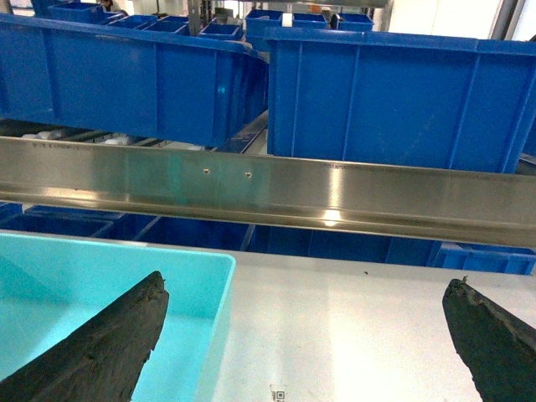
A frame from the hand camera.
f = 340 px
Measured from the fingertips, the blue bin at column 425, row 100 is 385 millimetres away.
